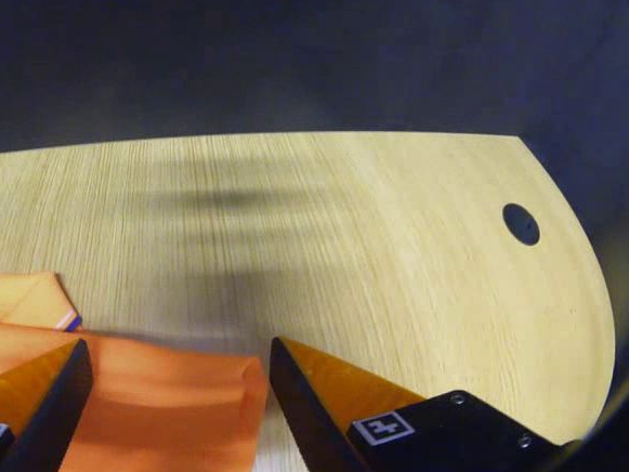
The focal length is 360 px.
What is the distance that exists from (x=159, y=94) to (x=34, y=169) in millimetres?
129

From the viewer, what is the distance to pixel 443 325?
0.733ft

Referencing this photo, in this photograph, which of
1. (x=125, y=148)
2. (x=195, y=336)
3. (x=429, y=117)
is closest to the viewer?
(x=195, y=336)

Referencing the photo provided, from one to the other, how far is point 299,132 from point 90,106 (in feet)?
0.60

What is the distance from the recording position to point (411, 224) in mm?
271

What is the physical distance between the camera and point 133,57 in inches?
7.26

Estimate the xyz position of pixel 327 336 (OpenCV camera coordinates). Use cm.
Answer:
(1.1, 6.6, 19.9)

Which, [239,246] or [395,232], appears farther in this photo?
[395,232]

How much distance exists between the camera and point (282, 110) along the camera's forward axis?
0.912 feet

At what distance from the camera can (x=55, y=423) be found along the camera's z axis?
7.4cm

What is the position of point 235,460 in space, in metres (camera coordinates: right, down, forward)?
(-0.024, 0.129, 0.140)

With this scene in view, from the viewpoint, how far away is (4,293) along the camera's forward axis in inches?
5.78

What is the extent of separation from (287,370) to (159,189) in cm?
17.3

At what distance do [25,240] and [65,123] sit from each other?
0.12 m

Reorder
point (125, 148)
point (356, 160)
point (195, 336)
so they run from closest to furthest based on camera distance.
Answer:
point (195, 336), point (125, 148), point (356, 160)

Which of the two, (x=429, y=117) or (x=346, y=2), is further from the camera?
(x=429, y=117)

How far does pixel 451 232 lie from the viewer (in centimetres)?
27.8

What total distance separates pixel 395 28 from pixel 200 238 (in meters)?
0.24

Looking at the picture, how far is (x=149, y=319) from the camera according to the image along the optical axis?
0.17m

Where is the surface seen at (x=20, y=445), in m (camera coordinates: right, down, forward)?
(-0.065, 0.068, 0.050)

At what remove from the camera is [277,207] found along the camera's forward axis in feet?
0.81

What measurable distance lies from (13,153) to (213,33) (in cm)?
21.5

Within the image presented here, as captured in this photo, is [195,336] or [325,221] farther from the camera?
[325,221]
